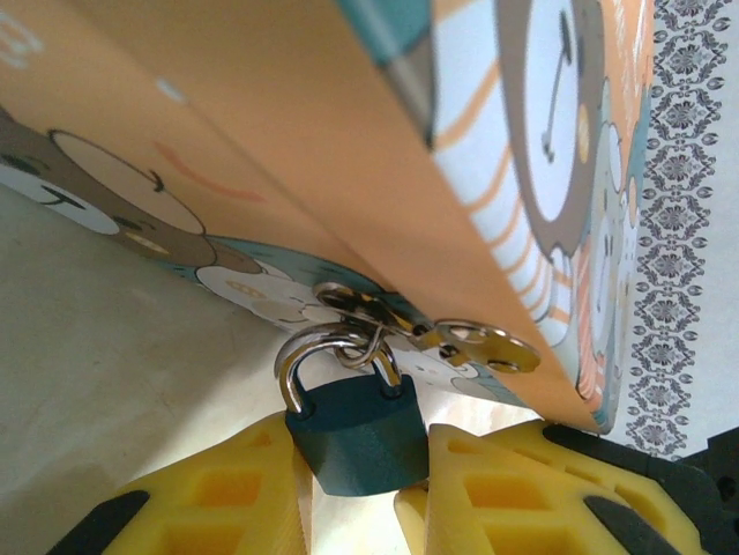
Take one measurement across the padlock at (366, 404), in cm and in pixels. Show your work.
True span ~ 2.4 cm
Edge pixels: (288, 426), (415, 391)
Span in the image = sqrt((415 - 288)**2 + (426 - 391)**2) = 132 px
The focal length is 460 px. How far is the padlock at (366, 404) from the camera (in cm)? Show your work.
Distance from the camera = focal length * true span / span in the image = 460 * 2.4 / 132 = 8.4 cm
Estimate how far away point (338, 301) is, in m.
0.071
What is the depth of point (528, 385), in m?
0.081
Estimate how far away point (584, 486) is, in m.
0.067
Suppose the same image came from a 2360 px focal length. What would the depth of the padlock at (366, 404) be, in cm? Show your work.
Distance from the camera = focal length * true span / span in the image = 2360 * 2.4 / 132 = 42.9 cm
